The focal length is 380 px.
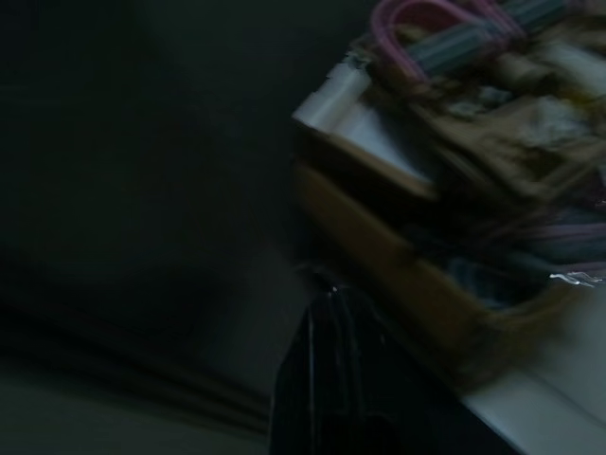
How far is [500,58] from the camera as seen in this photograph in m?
0.432

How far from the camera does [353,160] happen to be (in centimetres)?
46.6

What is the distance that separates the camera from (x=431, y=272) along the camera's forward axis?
474 millimetres

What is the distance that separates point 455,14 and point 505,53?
0.248ft

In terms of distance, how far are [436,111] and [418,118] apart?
0.025 metres

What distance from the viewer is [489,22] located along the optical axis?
15.93 inches

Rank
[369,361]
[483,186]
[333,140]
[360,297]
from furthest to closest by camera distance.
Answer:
[333,140], [483,186], [360,297], [369,361]

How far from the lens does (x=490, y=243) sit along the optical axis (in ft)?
1.535

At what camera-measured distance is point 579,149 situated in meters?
0.388

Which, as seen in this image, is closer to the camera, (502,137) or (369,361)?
(369,361)

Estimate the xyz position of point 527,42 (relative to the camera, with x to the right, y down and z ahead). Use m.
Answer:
(0.265, -0.212, 0.450)

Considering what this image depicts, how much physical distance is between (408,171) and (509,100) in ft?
0.469

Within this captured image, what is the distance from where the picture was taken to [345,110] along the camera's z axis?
467mm

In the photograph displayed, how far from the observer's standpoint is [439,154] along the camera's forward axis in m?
0.408

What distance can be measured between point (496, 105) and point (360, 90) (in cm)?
15.5

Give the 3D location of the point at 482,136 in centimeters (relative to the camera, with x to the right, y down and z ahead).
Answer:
(19.0, -9.1, 40.4)

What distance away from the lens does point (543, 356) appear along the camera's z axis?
79.1cm

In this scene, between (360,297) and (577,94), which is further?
(577,94)

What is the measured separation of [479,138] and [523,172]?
0.056 m

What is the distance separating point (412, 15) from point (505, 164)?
0.646 ft

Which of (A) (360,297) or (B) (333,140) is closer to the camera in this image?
(A) (360,297)

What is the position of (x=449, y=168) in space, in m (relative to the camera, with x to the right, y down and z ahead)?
(0.158, -0.059, 0.414)

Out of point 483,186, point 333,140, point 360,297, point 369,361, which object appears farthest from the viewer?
point 333,140
